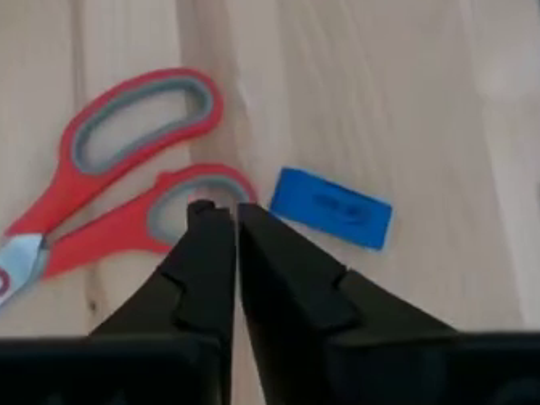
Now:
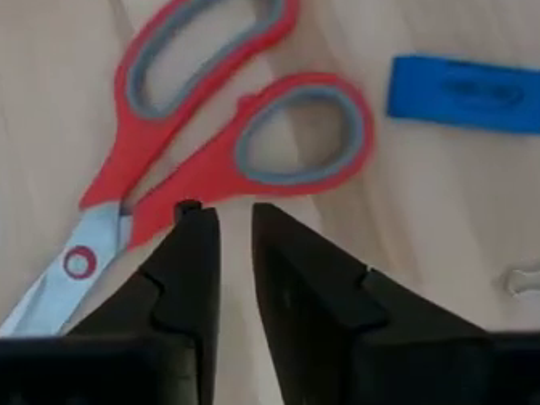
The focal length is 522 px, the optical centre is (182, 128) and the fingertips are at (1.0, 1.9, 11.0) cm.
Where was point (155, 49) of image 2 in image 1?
[103, 117]
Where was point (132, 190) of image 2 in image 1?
[55, 229]
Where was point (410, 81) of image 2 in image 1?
[290, 188]
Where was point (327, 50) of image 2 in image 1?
[235, 151]
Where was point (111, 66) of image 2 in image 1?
[62, 122]
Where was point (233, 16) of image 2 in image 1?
[170, 108]
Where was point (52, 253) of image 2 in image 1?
out of view
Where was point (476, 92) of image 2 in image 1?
[336, 207]
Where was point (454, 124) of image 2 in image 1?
[316, 228]
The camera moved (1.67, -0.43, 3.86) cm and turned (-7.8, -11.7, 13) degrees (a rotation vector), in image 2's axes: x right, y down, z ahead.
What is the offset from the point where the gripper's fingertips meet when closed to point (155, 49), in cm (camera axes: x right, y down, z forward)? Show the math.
Same point in image 1: (103, 117)
Lens distortion: small
Without the rotation = (103, 117) rotated by (7.8, 11.7, -13) degrees = (201, 52)
Disparity in x = 201 − 155 = 46 px
Pixels from centre = 201 − 182 = 19 px
Depth = (focal length × move right − pixels from centre × move ahead) / disparity = (522 × 1.67 − 19 × 3.86) / 46 = (871.74 − 73.34) / 46 = 798.4 / 46 = 17.4 cm
Right of the camera = (x − centre x) × depth / focal length = (155 − 182) × 17.4 / 522 = -0.9 cm
Down from the camera = (y − centre y) × depth / focal length = (49 − 128) × 17.4 / 522 = -2.6 cm
Offset = (right, down, depth) − fingertips = (-0.9, -2.6, 17.4) − (1.0, 1.9, 11.0) = (-1.9, -4.5, 6.4) cm
Is that point where the fingertips would close? no
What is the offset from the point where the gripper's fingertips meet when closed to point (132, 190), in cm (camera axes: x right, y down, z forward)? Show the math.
Same point in image 1: (55, 229)
Lens distortion: small
Without the rotation = (55, 229) rotated by (7.8, 11.7, -13) degrees = (181, 169)
Disparity in x = 181 − 132 = 49 px
Pixels from centre = 181 − 182 = -1 px
Depth = (focal length × move right − pixels from centre × move ahead) / disparity = (522 × 1.67 − (-1) × 3.86) / 49 = (871.74 − (-3.86)) / 49 = 875.6 / 49 = 17.9 cm
Right of the camera = (x − centre x) × depth / focal length = (132 − 182) × 17.9 / 522 = -1.7 cm
Down from the camera = (y − centre y) × depth / focal length = (190 − 128) × 17.9 / 522 = 2.1 cm
Offset = (right, down, depth) − fingertips = (-1.7, 2.1, 17.9) − (1.0, 1.9, 11.0) = (-2.7, 0.2, 6.9) cm
Is that point where the fingertips would close? no
